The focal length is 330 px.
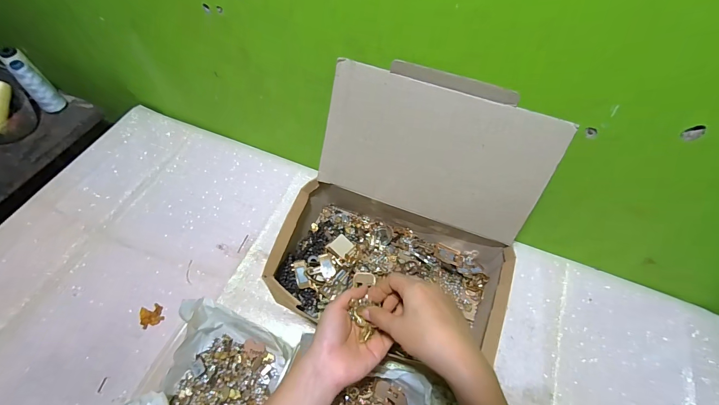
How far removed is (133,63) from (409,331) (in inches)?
28.62

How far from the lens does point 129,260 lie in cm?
57.4

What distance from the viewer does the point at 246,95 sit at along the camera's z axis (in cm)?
59.6

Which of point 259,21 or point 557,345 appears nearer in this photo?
point 259,21

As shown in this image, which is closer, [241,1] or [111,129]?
[241,1]

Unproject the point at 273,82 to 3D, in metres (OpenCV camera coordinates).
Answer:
(-0.141, -0.196, 0.542)

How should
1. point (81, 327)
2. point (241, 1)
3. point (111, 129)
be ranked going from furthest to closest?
point (111, 129), point (81, 327), point (241, 1)

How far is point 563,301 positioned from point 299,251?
0.454 meters

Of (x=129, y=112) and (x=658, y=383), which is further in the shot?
(x=129, y=112)

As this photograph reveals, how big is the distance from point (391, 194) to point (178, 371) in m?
0.401

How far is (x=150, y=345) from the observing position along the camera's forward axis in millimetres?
509

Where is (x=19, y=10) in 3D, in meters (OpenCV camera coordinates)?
(-0.680, -0.384, 0.663)

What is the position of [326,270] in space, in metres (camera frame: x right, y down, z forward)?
(-0.052, 0.107, 0.517)

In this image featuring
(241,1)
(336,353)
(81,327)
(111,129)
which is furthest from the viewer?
(111,129)

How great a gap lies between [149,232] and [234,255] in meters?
0.166

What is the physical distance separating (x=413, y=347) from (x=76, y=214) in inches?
25.89

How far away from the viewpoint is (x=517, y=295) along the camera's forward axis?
55.8 centimetres

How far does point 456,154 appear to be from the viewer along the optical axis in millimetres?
459

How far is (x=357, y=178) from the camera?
0.524 meters

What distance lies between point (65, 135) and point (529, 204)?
91.2 cm

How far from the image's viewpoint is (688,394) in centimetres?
47.4

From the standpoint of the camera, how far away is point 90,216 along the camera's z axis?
611 mm

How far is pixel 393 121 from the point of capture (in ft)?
1.544
